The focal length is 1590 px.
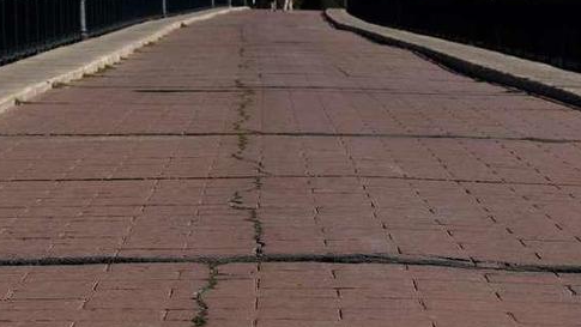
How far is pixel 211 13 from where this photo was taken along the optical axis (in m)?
77.1

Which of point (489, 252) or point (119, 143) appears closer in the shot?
point (489, 252)

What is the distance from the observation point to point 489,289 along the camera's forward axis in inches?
297

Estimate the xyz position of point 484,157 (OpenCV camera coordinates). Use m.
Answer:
(1.61, -0.05, 13.14)

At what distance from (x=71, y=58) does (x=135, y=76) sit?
3.38 m

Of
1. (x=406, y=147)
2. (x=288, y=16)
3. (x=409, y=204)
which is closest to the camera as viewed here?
(x=409, y=204)

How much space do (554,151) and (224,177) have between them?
349 centimetres

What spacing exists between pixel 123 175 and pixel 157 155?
54.5 inches

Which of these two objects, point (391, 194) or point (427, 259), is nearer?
point (427, 259)

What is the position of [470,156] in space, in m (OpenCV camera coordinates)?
(1.50, -0.06, 13.22)

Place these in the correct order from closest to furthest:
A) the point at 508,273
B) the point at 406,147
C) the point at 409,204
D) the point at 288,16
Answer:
the point at 508,273 → the point at 409,204 → the point at 406,147 → the point at 288,16

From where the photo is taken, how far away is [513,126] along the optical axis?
1610cm

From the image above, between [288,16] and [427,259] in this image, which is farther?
[288,16]

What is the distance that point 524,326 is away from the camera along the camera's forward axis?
6740 mm

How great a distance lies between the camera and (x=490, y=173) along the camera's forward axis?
475 inches

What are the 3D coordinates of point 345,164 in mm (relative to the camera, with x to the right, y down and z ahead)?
(431, 9, 12412)

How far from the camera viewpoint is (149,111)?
57.9 ft

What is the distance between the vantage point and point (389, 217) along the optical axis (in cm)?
965

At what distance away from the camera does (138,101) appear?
19420 millimetres

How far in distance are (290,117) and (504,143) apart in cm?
316

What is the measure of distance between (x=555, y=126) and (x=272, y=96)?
504 centimetres

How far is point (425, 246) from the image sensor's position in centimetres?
865

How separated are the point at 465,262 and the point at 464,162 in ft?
15.1
